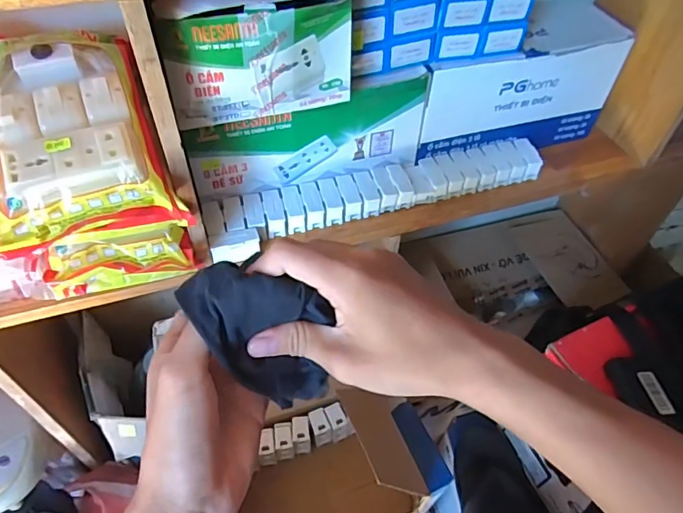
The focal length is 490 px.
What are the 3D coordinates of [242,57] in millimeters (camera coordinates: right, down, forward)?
(-84, -170, 423)

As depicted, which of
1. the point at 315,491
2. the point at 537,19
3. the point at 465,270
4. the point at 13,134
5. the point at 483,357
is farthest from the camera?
the point at 465,270

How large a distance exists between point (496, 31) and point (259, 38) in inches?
11.52

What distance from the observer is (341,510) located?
0.57 meters

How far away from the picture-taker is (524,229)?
102.0cm

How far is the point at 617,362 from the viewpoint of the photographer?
0.57 meters

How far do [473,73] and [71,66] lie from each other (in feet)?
1.40

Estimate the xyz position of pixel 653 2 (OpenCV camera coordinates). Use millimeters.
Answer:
(396, -323, 630)

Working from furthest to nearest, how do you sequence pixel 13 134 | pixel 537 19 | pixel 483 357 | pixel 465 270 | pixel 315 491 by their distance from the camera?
1. pixel 465 270
2. pixel 537 19
3. pixel 315 491
4. pixel 13 134
5. pixel 483 357

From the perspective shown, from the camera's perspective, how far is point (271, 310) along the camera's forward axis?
284 millimetres

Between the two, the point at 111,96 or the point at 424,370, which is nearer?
the point at 424,370

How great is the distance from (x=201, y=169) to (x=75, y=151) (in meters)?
0.14

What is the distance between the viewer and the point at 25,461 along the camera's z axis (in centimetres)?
66.4

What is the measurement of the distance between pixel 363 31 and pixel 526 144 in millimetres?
297

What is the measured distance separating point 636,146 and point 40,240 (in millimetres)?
737

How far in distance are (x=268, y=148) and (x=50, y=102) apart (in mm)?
210

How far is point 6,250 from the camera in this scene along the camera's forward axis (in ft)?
1.32

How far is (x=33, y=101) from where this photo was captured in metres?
0.44

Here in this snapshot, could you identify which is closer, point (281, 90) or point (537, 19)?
point (281, 90)

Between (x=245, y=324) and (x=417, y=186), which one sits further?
(x=417, y=186)

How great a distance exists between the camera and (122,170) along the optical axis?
0.41 metres

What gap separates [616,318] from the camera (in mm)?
638

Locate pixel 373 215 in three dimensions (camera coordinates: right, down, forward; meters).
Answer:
(0.041, -0.051, 0.616)
